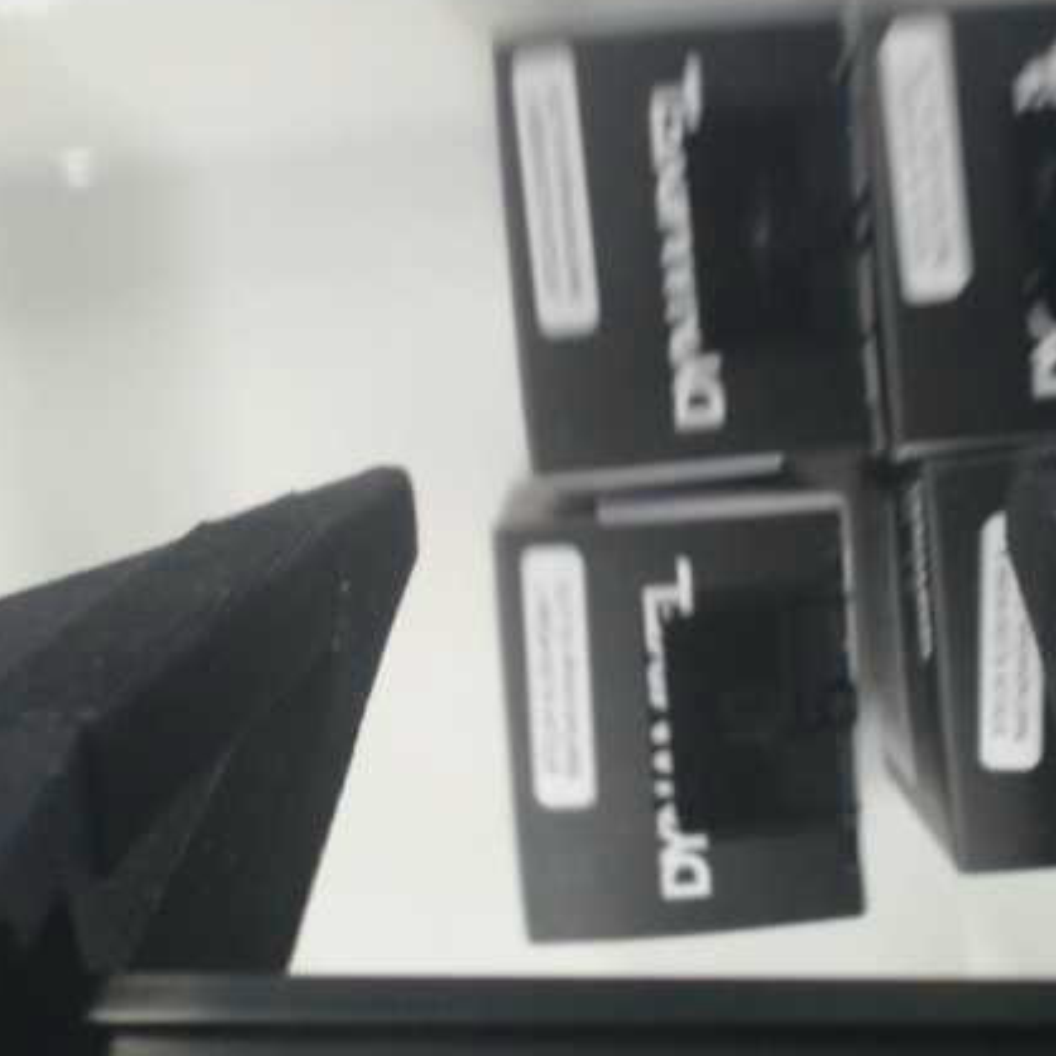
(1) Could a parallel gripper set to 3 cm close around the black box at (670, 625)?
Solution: No
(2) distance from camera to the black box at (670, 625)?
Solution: Approx. 221 mm
